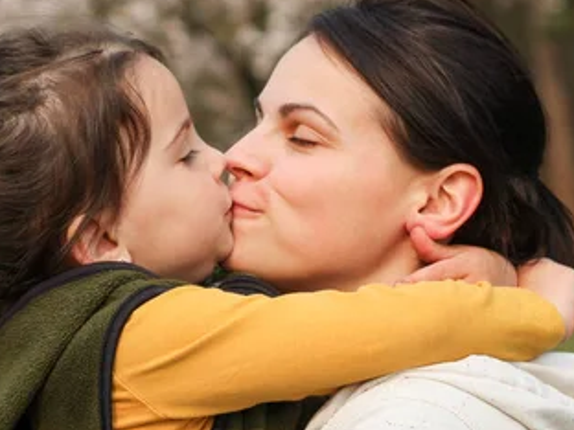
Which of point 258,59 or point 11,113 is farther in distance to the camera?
point 258,59

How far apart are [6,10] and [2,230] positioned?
10427mm

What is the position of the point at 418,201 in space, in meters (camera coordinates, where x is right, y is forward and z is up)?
(0.17, 2.06, 0.02)

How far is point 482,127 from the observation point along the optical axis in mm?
2064

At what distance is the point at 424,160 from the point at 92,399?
20.4 inches

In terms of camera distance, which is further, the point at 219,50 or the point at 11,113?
the point at 219,50

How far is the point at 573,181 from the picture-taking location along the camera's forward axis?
16383 millimetres

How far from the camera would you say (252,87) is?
1150cm

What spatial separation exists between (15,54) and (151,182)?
24 centimetres

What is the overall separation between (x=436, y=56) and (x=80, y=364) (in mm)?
593

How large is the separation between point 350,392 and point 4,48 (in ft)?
2.06

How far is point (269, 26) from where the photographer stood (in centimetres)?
1184

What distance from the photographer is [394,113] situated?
6.60ft

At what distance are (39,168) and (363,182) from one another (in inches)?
15.7

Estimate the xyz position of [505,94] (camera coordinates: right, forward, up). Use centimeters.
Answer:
(28, 208, 15)

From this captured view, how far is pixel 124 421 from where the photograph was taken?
1.83m

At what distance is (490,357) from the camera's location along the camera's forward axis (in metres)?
1.87

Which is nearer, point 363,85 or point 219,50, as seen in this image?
point 363,85

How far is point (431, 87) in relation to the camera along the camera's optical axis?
2013 millimetres

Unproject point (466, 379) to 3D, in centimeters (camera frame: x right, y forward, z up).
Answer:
(20, 179, -18)

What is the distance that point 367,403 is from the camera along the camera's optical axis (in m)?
1.78
